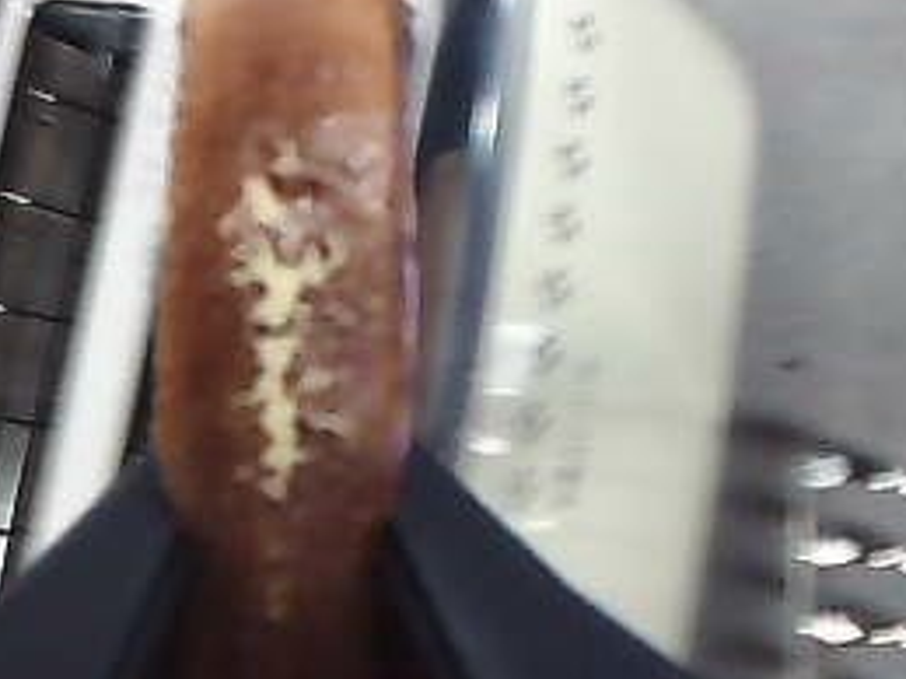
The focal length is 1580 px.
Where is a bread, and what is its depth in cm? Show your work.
Pixel: (285, 278)
Edge pixels: (155, 449), (404, 449)
Apparent span = 404 - 155 = 249 px
Physical span ≈ 1.6 cm
Distance from the camera = focal length · physical span / apparent span = 1580 · 1.6 / 249 = 10.2 cm
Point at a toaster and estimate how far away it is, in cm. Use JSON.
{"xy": [582, 110], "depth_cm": 32.7}
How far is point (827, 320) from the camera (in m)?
0.43
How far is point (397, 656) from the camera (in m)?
0.10
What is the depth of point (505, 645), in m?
0.09
